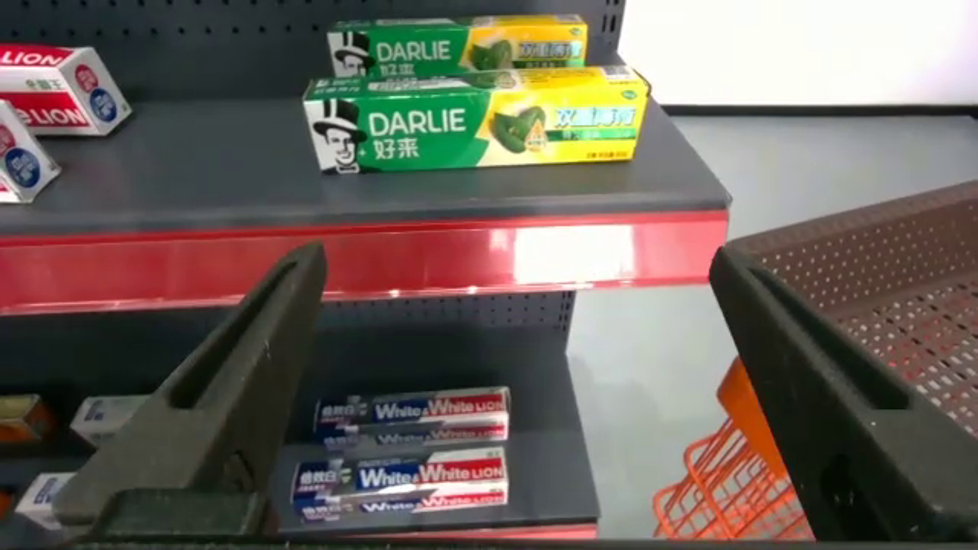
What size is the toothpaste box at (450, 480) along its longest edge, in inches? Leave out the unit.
9.5

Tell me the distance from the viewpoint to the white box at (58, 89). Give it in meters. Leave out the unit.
0.304

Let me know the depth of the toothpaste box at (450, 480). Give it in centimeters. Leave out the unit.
55.1

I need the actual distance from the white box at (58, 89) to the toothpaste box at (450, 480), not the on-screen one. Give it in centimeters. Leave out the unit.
47.7

